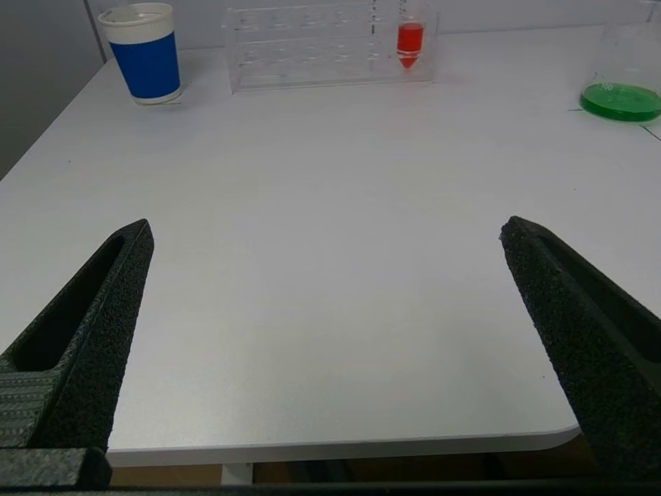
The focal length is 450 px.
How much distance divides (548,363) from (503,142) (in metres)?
0.237

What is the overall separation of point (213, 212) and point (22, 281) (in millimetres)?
142

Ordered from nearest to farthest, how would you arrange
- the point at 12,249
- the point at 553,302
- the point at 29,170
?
the point at 553,302
the point at 12,249
the point at 29,170

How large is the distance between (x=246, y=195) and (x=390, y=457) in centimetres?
22.2

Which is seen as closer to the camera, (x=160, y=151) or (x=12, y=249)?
(x=12, y=249)

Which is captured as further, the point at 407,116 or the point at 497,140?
the point at 407,116

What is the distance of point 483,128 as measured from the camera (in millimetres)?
433

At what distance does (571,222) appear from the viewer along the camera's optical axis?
0.326m

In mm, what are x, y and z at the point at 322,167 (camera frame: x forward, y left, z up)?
(389, 8, 71)

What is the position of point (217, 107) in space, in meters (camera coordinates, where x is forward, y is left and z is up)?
(0.488, 0.127, 0.158)

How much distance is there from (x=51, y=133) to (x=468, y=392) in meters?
0.471

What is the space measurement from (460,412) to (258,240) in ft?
0.567

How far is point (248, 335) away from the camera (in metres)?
0.256

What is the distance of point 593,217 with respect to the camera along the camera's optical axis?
1.087 ft

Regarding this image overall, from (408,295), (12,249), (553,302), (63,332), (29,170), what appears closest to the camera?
(63,332)

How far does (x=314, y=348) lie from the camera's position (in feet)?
0.818

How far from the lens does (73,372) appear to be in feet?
0.238

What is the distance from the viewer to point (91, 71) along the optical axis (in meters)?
0.692

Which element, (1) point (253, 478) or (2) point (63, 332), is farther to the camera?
(1) point (253, 478)

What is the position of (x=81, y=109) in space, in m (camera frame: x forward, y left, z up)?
(0.496, 0.292, 0.163)

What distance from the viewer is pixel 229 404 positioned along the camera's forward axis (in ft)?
0.736

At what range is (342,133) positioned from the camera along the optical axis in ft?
1.422

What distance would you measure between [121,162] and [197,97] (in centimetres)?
15.0
